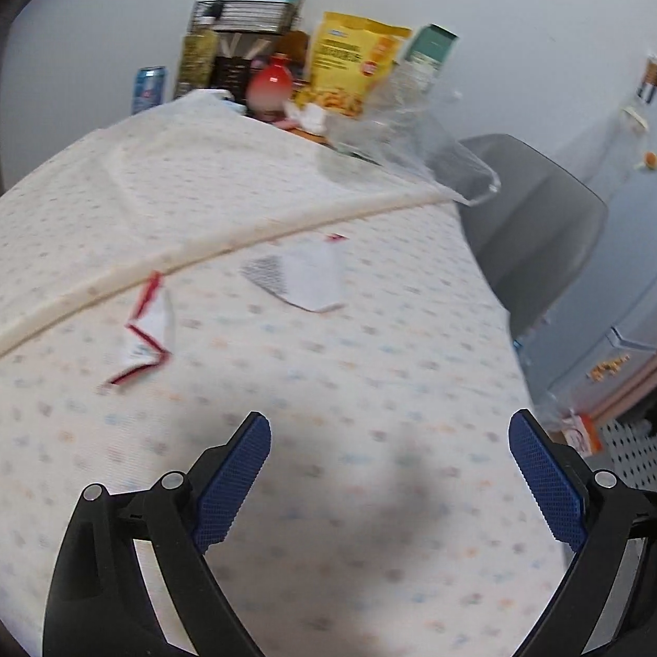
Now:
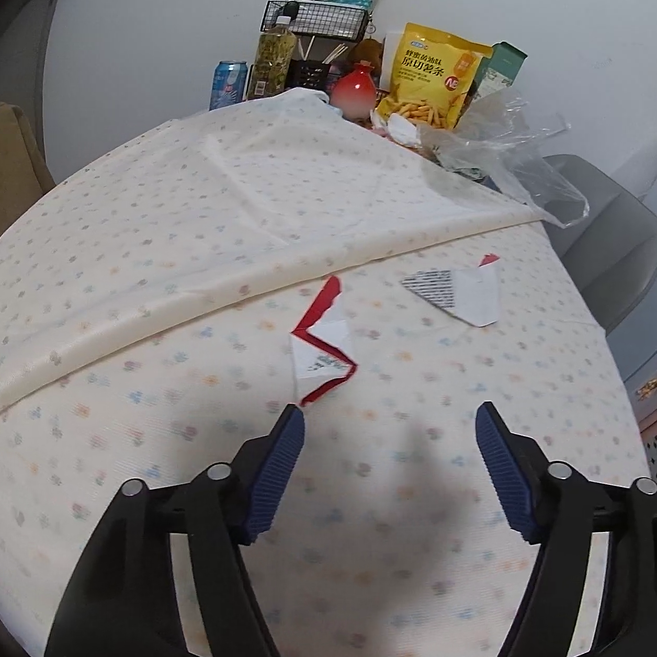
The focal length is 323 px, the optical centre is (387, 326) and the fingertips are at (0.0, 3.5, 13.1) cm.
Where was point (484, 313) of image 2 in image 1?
[319, 297]
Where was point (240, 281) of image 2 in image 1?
[90, 284]
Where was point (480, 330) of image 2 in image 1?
[319, 316]
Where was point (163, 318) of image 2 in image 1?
[37, 320]
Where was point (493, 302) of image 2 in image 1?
[330, 285]
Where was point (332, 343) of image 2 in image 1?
[149, 334]
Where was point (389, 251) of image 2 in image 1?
[232, 242]
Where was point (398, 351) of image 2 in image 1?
[214, 339]
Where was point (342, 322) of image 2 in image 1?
[162, 314]
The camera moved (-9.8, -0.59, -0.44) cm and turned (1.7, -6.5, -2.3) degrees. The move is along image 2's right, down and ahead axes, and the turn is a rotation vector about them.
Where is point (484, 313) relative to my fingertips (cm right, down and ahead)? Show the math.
In image 1: (319, 297)
Lens distortion: small
Without the rotation = (319, 297) rotated by (-1.7, 6.5, 2.3) degrees = (358, 305)
Shift in x = 358 - 484 = -126 px
Pixels from centre = 358 - 387 = -29 px
Depth = (focal length * move right - pixels from centre * move ahead) / shift = (323 * (-9.8) - (-29) * (-0.44)) / (-126) = (-3165.4 - 12.76) / (-126) = -3178.16 / (-126) = 25.2 cm
Right of the camera ≈ 7.8 cm
Down from the camera ≈ -1.1 cm
From the fingertips = (right, down, depth) - fingertips = (7.8, -1.1, 25.2) - (0.0, 3.5, 13.1) = (7.8, -4.6, 12.1) cm
Between the fingers? no
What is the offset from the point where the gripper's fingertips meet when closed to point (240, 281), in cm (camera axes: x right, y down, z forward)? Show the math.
In image 1: (90, 284)
Lens distortion: too large to triangulate
Depth by eye ≈ 17.9 cm
Right of the camera ≈ -8.9 cm
Down from the camera ≈ -2.7 cm
From the fingertips = (right, down, depth) - fingertips = (-8.9, -2.7, 17.9) - (0.0, 3.5, 13.1) = (-8.9, -6.2, 4.8) cm
Between the fingers? no
